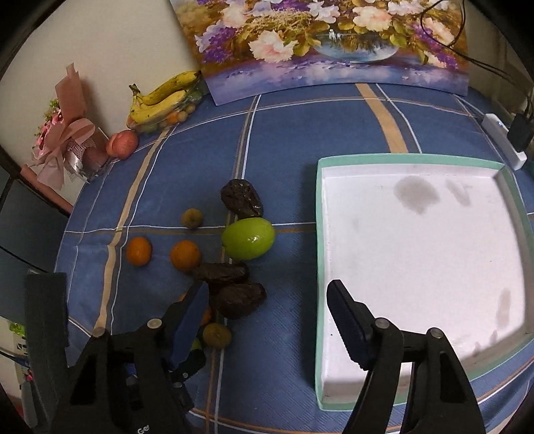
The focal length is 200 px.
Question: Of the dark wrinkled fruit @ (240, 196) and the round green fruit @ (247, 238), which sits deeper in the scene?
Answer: It's the dark wrinkled fruit.

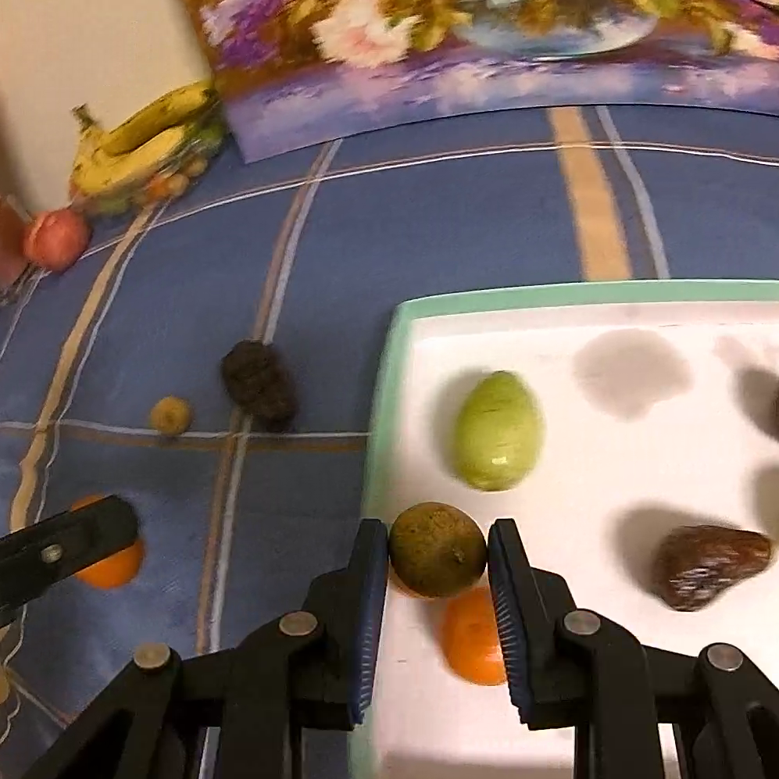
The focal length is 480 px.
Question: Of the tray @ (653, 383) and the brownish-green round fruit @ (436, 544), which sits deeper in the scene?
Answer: It's the tray.

